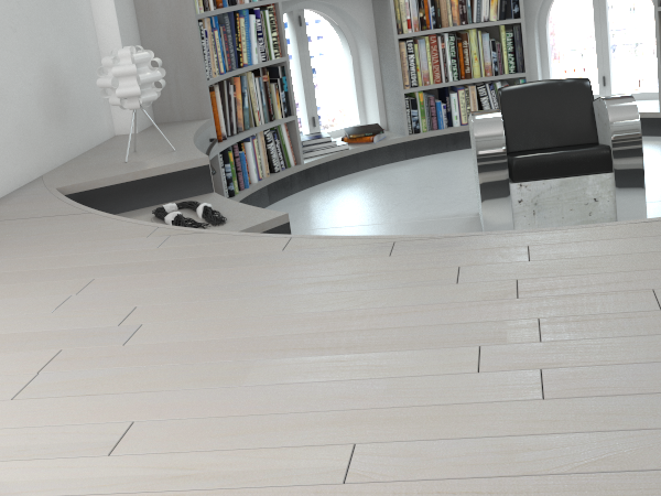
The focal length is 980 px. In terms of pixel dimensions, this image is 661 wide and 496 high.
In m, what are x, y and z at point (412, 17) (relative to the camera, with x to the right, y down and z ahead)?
(0.58, -1.64, 6.81)

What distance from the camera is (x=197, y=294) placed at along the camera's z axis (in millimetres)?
2700

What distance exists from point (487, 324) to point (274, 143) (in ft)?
14.1

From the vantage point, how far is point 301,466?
1750 mm

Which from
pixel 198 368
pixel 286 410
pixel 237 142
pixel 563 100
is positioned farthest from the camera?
pixel 237 142

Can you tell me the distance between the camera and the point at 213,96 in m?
5.77

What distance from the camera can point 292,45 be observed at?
50.9 ft

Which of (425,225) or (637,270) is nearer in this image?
(637,270)

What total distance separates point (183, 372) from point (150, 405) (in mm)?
154

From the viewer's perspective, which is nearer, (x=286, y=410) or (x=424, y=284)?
(x=286, y=410)

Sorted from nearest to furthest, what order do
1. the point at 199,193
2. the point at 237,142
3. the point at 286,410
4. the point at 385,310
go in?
the point at 286,410 < the point at 385,310 < the point at 199,193 < the point at 237,142

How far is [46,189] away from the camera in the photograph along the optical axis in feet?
14.1

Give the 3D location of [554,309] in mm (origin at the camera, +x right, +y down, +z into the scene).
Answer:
(520, 142, 2255)

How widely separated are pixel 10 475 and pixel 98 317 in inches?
31.1

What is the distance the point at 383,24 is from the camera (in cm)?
690

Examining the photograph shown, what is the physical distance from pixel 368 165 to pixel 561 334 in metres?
4.86

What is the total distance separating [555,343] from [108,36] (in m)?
3.86

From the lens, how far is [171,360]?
7.50ft

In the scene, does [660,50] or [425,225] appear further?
[660,50]

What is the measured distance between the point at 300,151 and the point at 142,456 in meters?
4.76

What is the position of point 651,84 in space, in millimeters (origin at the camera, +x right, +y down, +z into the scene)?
(10181, -5168, 30161)

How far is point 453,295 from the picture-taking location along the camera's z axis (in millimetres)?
2425

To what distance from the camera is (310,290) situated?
261 cm
